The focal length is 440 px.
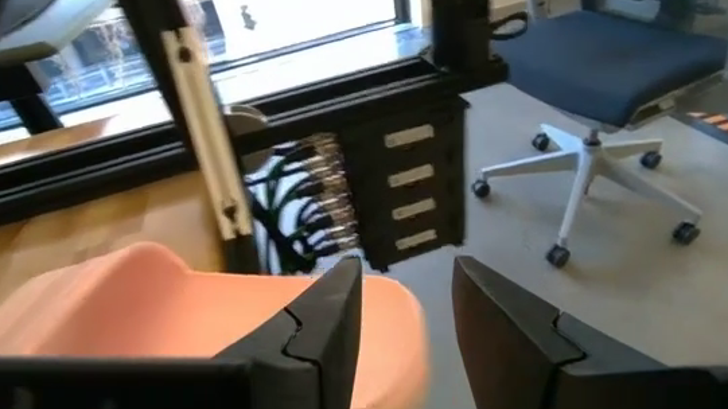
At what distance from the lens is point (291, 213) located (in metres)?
0.44

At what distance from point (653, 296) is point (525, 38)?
0.79 m

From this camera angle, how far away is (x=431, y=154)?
0.42 m

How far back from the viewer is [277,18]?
9.088 ft

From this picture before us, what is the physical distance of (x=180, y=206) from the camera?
1.096 feet

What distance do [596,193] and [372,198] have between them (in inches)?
51.02

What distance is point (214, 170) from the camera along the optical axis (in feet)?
0.98

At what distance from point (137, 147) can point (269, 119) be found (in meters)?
0.12

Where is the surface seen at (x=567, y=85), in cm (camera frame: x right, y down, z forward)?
(48.9, -28.7, 103.5)

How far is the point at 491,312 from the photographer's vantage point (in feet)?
0.27

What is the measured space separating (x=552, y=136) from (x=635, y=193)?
0.34m

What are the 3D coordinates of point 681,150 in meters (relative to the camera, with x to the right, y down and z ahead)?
(1.169, -0.200, 1.571)

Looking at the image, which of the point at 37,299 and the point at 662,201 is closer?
the point at 37,299

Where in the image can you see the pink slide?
(137, 326)

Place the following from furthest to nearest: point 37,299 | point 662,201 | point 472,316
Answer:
1. point 662,201
2. point 37,299
3. point 472,316

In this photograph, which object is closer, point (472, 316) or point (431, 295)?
point (472, 316)

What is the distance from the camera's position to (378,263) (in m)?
0.47

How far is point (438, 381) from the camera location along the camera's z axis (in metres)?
1.05
